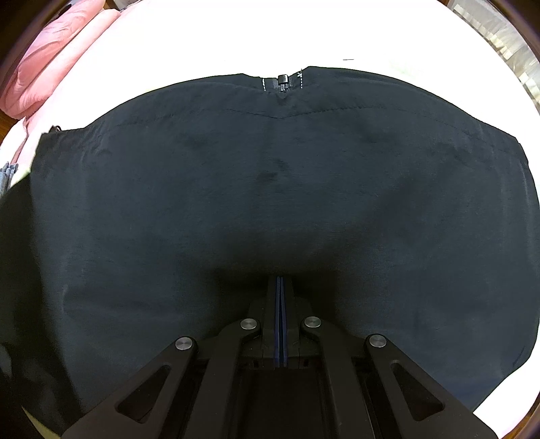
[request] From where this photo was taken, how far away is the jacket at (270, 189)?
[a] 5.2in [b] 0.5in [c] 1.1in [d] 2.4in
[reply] [a]
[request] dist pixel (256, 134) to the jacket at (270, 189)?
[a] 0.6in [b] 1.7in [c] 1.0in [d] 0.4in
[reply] [b]
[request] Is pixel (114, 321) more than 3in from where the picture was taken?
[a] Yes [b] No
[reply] [a]
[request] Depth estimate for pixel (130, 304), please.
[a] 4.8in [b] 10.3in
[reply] [a]
